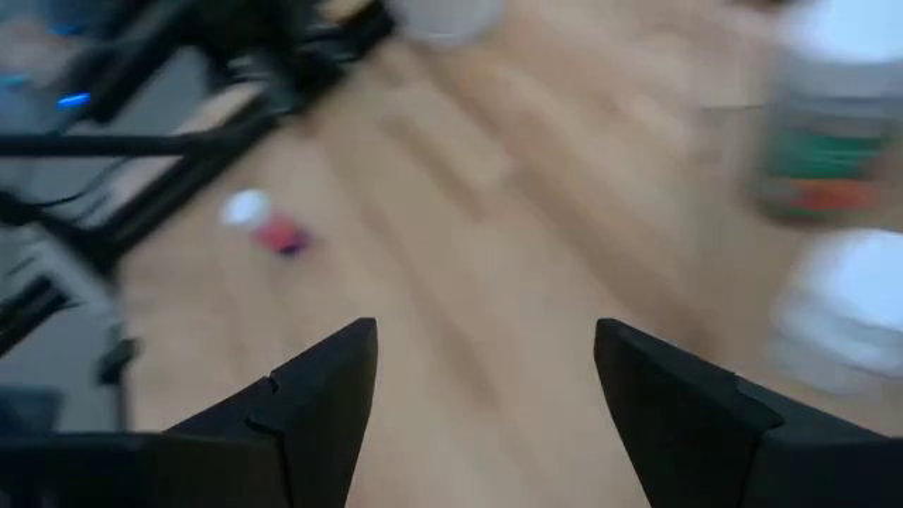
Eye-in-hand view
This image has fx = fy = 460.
Q: Please say if the orange white-capped bottle at pixel (249, 212) is on the left or right of the tool.
A: Left
Q: how far ahead along the gripper direction is the orange white-capped bottle at pixel (249, 212)
I need it in centimetres.
A: 31.4 cm
